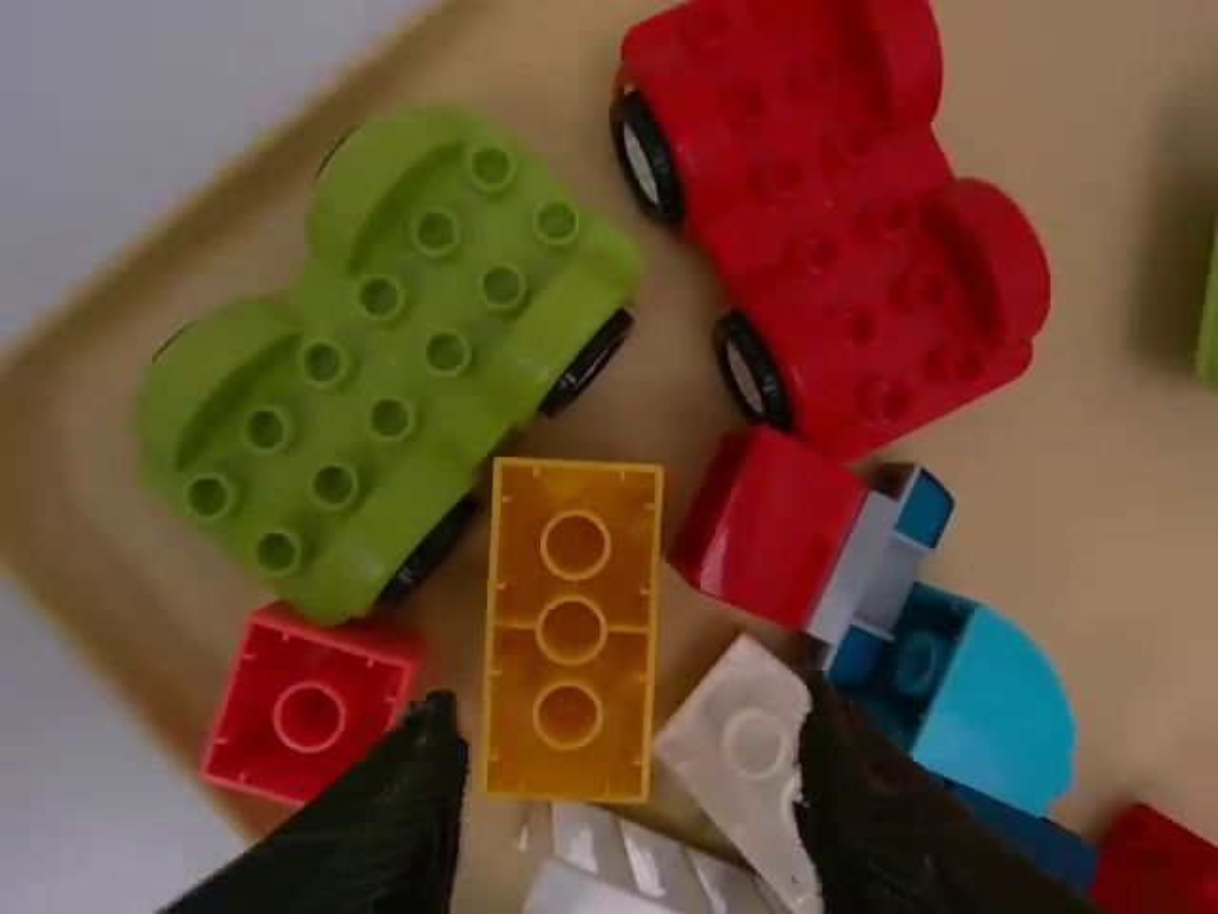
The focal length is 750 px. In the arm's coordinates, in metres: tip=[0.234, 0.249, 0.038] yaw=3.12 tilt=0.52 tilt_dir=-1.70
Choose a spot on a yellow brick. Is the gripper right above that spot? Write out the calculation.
Yellow brick: at (573, 629)
Going straight down, the gripper lands at: (614, 659)
Offset right in the image ≈ -0.008 m
Offset up in the image ≈ 0.006 m
Image right, in the arm's axes = (cos(yaw), sin(yaw)) = (cos(3.12), sin(3.12)) = (-1.000, 0.022)
Image up, in the arm's axes = (-sin(yaw), cos(yaw)) = (-0.022, -1.000)
Move = offset right × image right + offset up × image up = -0.008 × (-1.000, 0.022) + 0.006 × (-0.022, -1.000) = (0.008, -0.006) m
New position = tip + move = (0.234, 0.249) + (0.008, -0.006) = (0.242, 0.243) m
Length of the move = √(0.008² + (-0.006)²) = 0.010 m
Lined up (within 0.02 m)? 0.010 < 0.02, so yes
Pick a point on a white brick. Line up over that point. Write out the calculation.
White brick: at (746, 743)
Going straight down, the gripper lands at: (614, 659)
Offset right in the image ≈ 0.026 m
Offset up in the image ≈ -0.017 m
Image right, in the arm's axes = (cos(yaw), sin(yaw)) = (cos(3.12), sin(3.12)) = (-1.000, 0.022)
Image up, in the arm's axes = (-sin(yaw), cos(yaw)) = (-0.022, -1.000)
Move = offset right × image right + offset up × image up = 0.026 × (-1.000, 0.022) + (-0.017) × (-0.022, -1.000) = (-0.026, 0.018) m
New position = tip + move = (0.234, 0.249) + (-0.026, 0.018) = (0.208, 0.267) m
Length of the move = √((-0.026)² + 0.018²) = 0.032 m
Lined up before moving (within 0.02 m)? 0.032 ≥ 0.02, so no
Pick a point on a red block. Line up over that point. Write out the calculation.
Red block: at (773, 524)
Going straight down, the gripper lands at: (614, 659)
Offset right in the image ≈ 0.030 m
Offset up in the image ≈ 0.025 m
Image right, in the arm's axes = (cos(yaw), sin(yaw)) = (cos(3.12), sin(3.12)) = (-1.000, 0.022)
Image up, in the arm's axes = (-sin(yaw), cos(yaw)) = (-0.022, -1.000)
Move = offset right × image right + offset up × image up = 0.030 × (-1.000, 0.022) + 0.025 × (-0.022, -1.000) = (-0.031, -0.024) m
New position = tip + move = (0.234, 0.249) + (-0.031, -0.024) = (0.203, 0.225) m
Length of the move = √((-0.031)² + (-0.024)²) = 0.039 m
Lined up before moving (within 0.02 m)? 0.039 ≥ 0.02, so no
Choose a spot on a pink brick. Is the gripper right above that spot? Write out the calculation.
Pink brick: at (311, 703)
Going straight down, the gripper lands at: (614, 659)
Offset right in the image ≈ -0.059 m
Offset up in the image ≈ -0.008 m
Image right, in the arm's axes = (cos(yaw), sin(yaw)) = (cos(3.12), sin(3.12)) = (-1.000, 0.022)
Image up, in the arm's axes = (-sin(yaw), cos(yaw)) = (-0.022, -1.000)
Move = offset right × image right + offset up × image up = -0.059 × (-1.000, 0.022) + (-0.008) × (-0.022, -1.000) = (0.059, 0.007) m
New position = tip + move = (0.234, 0.249) + (0.059, 0.007) = (0.293, 0.256) m
Length of the move = √(0.059² + 0.007²) = 0.059 m
Lined up (within 0.02 m)? 0.059 ≥ 0.02, so no
